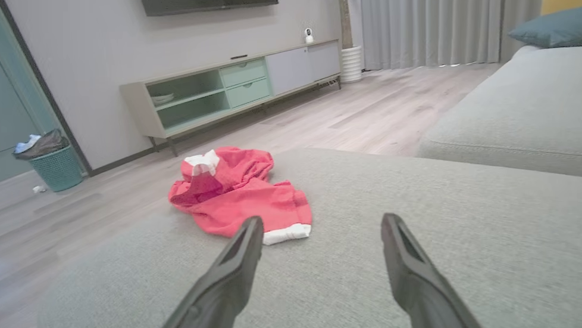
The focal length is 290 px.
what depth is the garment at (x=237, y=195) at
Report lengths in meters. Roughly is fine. I'd say 0.4 m.
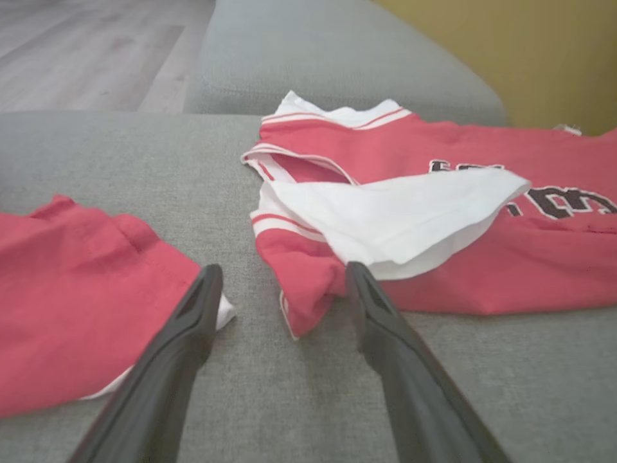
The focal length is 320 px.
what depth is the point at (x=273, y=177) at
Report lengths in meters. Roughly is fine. I'd say 0.2 m.
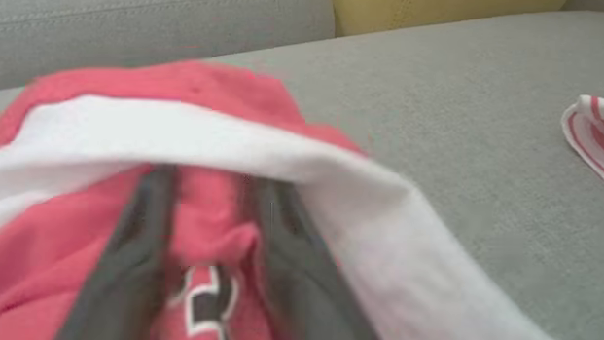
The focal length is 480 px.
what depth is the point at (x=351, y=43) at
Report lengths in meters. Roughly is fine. I'd say 0.4 m.
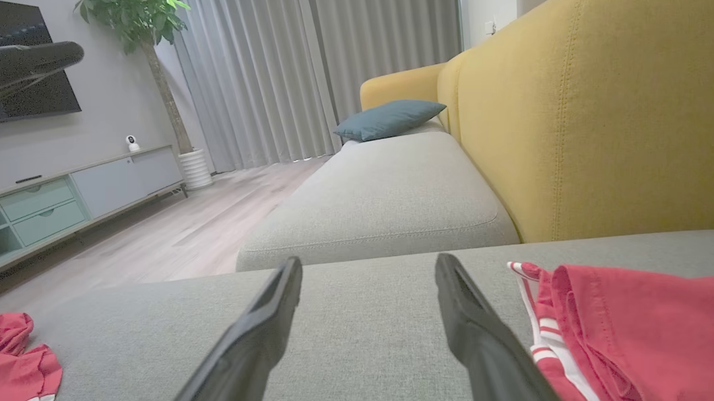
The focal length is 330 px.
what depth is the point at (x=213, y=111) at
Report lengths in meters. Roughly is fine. I'd say 3.9 m.
